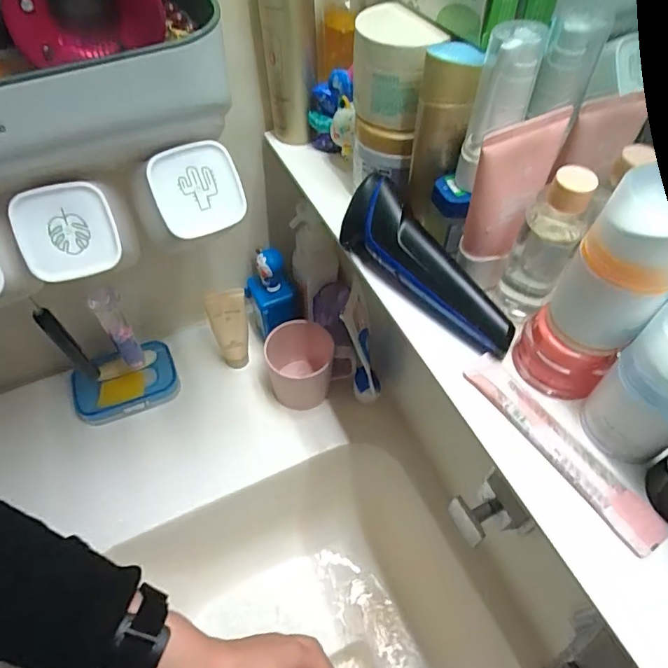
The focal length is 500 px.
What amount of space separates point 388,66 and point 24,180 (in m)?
0.237

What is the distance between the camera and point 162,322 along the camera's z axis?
61.2 centimetres

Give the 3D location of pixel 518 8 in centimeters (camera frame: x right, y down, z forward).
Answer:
(10.7, -18.9, 28.7)

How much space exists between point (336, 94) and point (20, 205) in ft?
0.839

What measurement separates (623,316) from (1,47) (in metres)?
0.360

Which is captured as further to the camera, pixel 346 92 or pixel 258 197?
pixel 258 197

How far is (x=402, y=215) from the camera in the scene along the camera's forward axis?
337 millimetres

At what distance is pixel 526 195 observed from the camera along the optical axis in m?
0.294

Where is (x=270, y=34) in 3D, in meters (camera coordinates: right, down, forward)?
(-0.051, -0.241, 0.398)

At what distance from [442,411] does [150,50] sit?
46.3 cm

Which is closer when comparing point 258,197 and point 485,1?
point 485,1

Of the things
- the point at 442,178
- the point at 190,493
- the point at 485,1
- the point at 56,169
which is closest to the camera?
the point at 485,1

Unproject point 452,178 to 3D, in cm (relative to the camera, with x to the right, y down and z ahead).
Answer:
(8.2, -10.7, 34.0)

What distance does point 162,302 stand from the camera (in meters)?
0.594

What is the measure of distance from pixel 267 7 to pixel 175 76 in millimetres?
143

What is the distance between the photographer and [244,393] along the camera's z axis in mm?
591

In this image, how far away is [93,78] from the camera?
266 mm

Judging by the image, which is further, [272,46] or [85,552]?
[272,46]

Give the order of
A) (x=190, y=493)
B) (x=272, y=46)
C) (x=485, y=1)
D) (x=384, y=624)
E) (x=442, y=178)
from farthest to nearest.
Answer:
(x=384, y=624)
(x=190, y=493)
(x=272, y=46)
(x=442, y=178)
(x=485, y=1)

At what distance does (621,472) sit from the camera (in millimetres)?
272

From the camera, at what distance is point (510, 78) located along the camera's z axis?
27.9 centimetres

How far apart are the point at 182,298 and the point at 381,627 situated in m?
0.456

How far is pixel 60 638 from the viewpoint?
0.321 m
